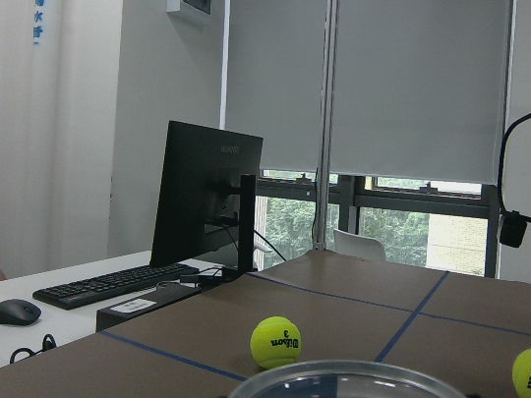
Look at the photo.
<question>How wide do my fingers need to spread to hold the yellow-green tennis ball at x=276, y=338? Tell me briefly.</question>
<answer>Looks like 6.7 centimetres.</answer>
